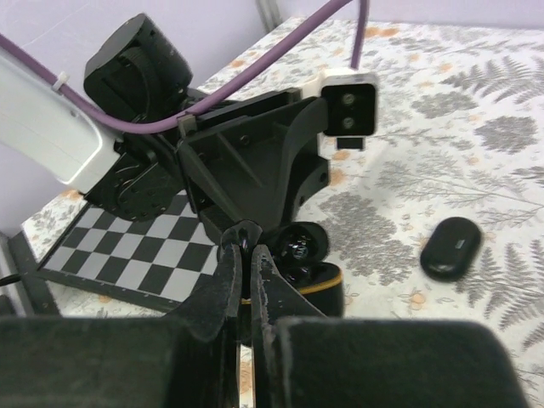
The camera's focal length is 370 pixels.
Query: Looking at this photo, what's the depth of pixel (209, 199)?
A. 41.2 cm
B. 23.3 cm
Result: B
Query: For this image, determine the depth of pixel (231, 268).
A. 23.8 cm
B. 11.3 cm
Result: B
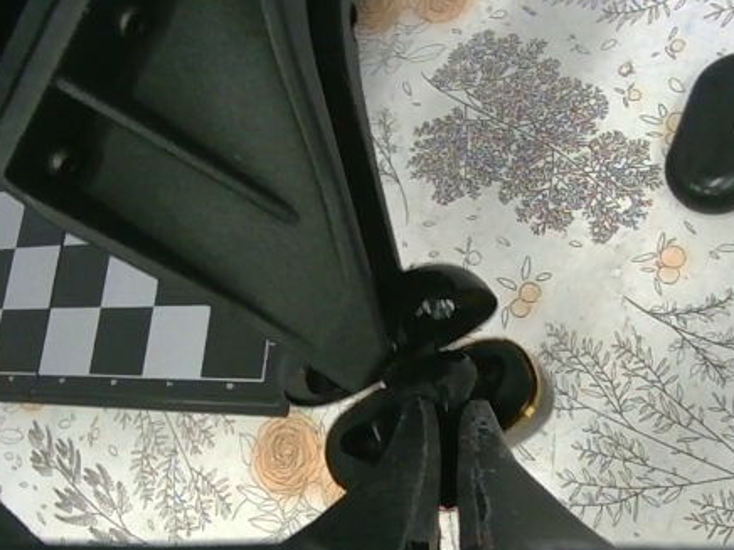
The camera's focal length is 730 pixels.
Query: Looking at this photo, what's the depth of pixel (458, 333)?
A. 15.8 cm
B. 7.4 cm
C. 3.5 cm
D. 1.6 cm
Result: A
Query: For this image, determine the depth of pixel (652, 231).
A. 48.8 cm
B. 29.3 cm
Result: B
